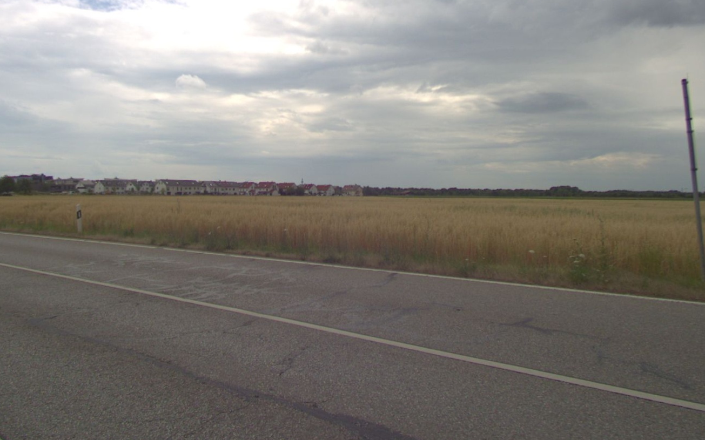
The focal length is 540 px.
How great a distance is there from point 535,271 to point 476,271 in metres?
0.86

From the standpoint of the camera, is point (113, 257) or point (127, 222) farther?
point (127, 222)

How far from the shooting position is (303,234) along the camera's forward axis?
13.5m

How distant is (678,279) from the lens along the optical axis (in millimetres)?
8336

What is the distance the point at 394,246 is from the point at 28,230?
13988mm

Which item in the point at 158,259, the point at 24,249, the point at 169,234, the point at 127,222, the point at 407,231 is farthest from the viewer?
the point at 127,222

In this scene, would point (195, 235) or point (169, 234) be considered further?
point (169, 234)

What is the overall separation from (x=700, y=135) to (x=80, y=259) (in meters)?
11.3

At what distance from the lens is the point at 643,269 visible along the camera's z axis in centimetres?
981

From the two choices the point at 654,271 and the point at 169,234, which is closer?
the point at 654,271

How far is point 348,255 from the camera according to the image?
1110 centimetres

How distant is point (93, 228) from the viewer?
18366 millimetres

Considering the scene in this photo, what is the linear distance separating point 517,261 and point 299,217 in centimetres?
631

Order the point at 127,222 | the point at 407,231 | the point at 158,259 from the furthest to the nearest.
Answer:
the point at 127,222, the point at 407,231, the point at 158,259

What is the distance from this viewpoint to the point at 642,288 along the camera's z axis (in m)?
7.76

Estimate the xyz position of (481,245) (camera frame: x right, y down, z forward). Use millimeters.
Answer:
(2474, 475, 10965)

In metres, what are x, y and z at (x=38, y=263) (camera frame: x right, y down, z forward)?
(-6.42, 0.88, 10.46)

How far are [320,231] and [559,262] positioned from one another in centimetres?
559

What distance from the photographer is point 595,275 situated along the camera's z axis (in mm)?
8289

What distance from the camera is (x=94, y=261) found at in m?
10.8

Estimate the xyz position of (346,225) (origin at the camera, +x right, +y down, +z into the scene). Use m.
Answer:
(-0.18, 0.13, 12.80)

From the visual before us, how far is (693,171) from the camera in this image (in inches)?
328

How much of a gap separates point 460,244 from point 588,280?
321 centimetres
